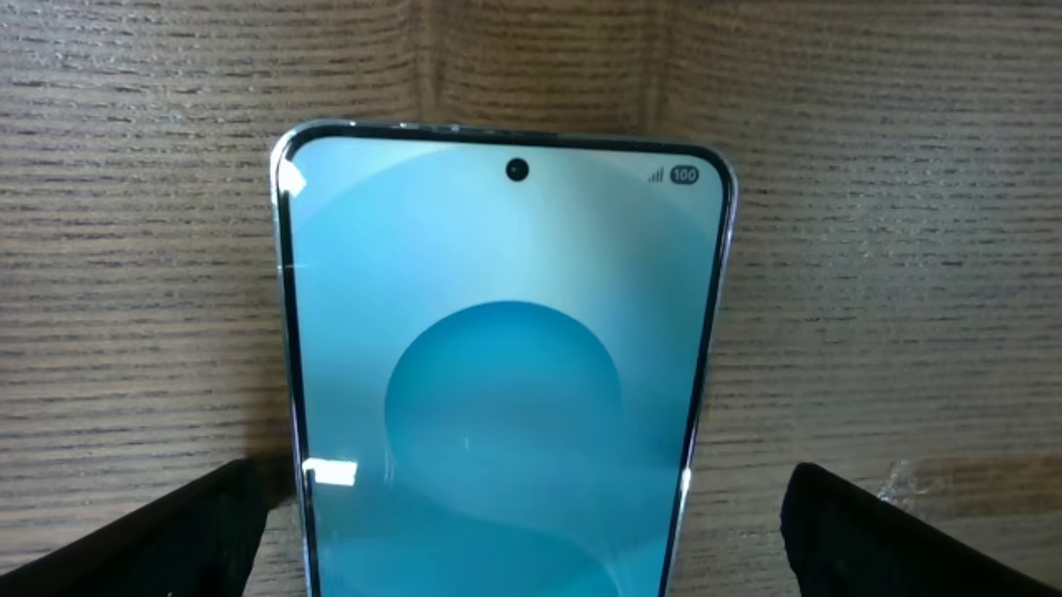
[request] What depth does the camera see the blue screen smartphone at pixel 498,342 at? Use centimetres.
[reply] 8.8 centimeters
